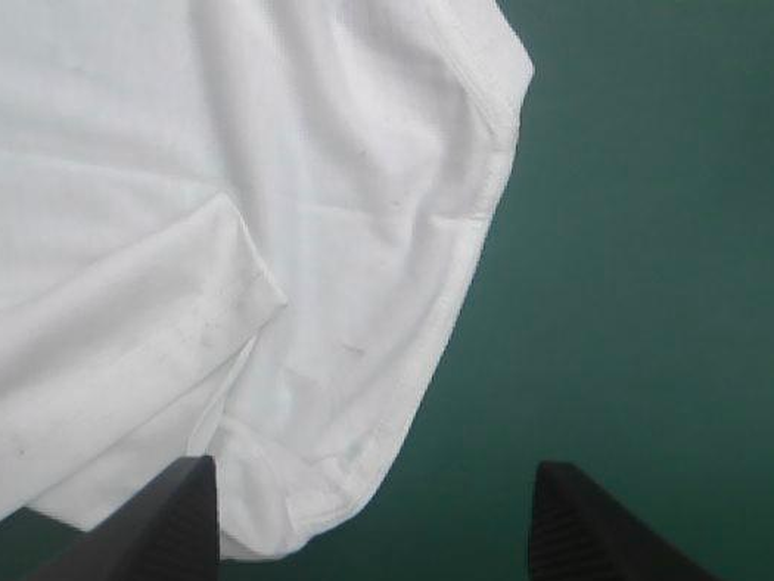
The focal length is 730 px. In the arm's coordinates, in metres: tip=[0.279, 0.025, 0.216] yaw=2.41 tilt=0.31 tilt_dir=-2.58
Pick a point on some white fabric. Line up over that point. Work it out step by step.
White fabric: pixel (193, 224)
Going straight down, the gripper lands at: (336, 386)
Offset right in the image ≈ -0.049 m
Offset up in the image ≈ 0.054 m
Image right, in the arm's axes = (cos(yaw), sin(yaw)) = (cos(2.41), sin(2.41)) = (-0.744, 0.668)
Image up, in the arm's axes = (-sin(yaw), cos(yaw)) = (-0.668, -0.744)
Move = offset right × image right + offset up × image up = -0.049 × (-0.744, 0.668) + 0.054 × (-0.668, -0.744) = (0.000, -0.073) m
Target = tip + move = (0.279, 0.025) + (0.000, -0.073) = (0.279, -0.048) m
Length of the move = √(0.000² + (-0.073)²) = 0.073 m
Lined up before the move (within 0.02 m)? 0.073 ≥ 0.02, so no
